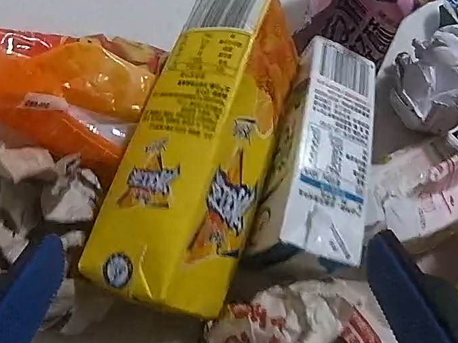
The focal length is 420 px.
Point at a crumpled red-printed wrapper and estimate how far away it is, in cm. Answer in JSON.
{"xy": [298, 339], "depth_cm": 13.0}
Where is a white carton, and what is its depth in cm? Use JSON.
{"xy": [328, 158], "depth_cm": 17.1}
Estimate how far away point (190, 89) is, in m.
0.15
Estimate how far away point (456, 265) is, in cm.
19.9
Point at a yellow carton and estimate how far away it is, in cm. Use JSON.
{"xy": [197, 158], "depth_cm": 13.9}
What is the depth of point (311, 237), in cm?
15.2
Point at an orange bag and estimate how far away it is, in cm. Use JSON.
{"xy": [55, 90], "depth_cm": 14.5}
